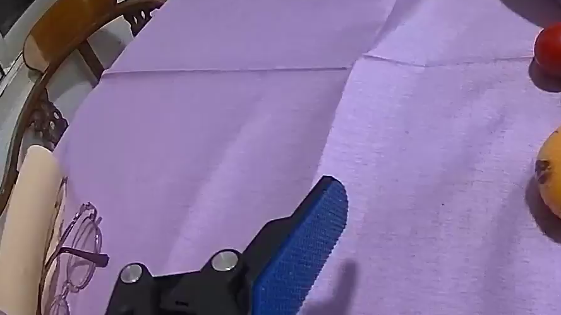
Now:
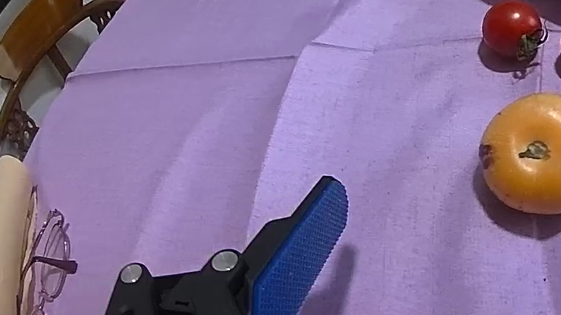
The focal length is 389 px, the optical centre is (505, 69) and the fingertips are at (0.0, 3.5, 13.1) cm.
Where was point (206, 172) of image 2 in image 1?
[250, 179]
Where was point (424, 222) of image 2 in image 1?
[476, 233]
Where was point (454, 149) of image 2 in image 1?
[506, 164]
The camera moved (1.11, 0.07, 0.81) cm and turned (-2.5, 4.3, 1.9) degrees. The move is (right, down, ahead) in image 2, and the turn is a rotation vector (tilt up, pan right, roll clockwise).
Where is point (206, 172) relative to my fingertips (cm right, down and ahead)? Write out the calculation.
In image 1: (250, 179)
Lens distortion: too large to triangulate
Depth by eye ~ 14.8 cm
Right of the camera ~ -15.1 cm
Down from the camera ~ 5.2 cm
Offset = (right, down, depth) - fingertips = (-15.1, 5.2, 14.8) - (0.0, 3.5, 13.1) = (-15.1, 1.7, 1.7) cm
If I closed now, would that point be between the fingertips? no
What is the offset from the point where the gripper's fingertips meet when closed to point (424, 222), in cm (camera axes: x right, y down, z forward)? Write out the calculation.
In image 1: (476, 233)
Lens distortion: too large to triangulate
Depth by eye ~ 14.1 cm
Right of the camera ~ -3.2 cm
Down from the camera ~ 6.0 cm
Offset = (right, down, depth) - fingertips = (-3.2, 6.0, 14.1) - (0.0, 3.5, 13.1) = (-3.2, 2.5, 1.0) cm
If I closed now, would that point be between the fingertips? no
